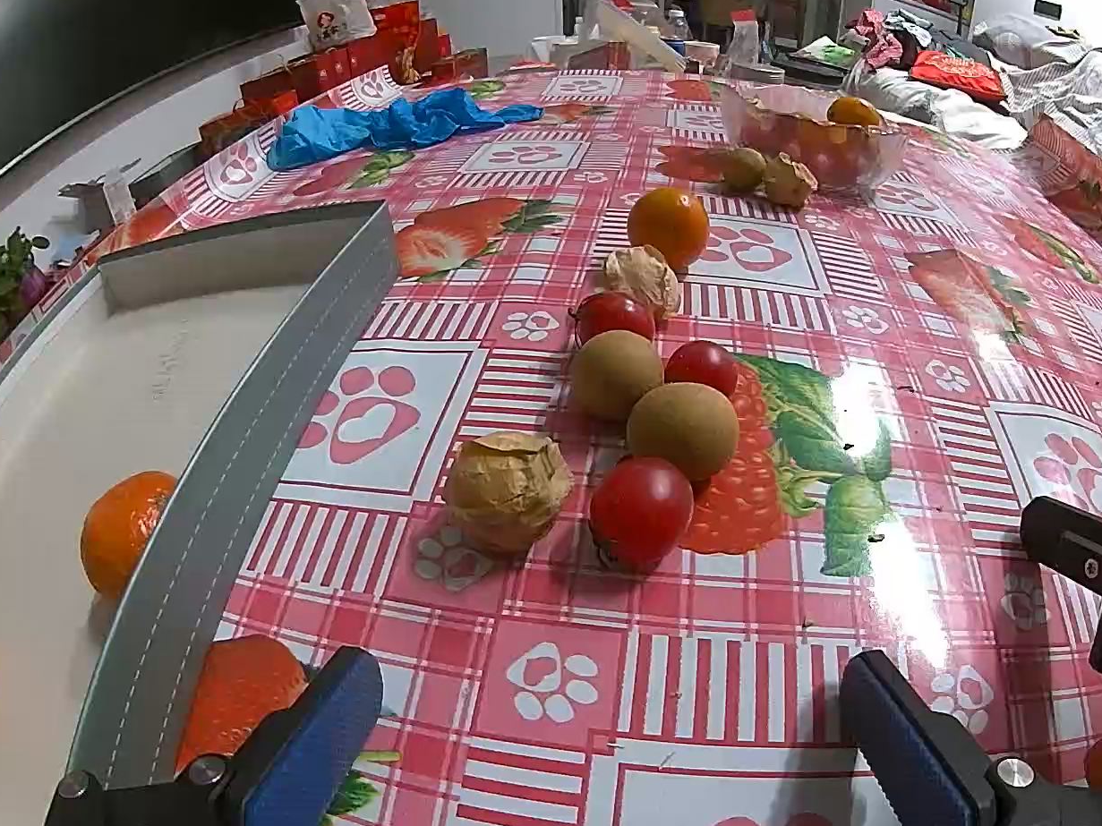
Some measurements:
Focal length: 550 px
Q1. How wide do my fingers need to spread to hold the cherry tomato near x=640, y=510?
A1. approx. 1.0 in

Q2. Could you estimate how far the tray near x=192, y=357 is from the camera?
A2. approx. 7.1 in

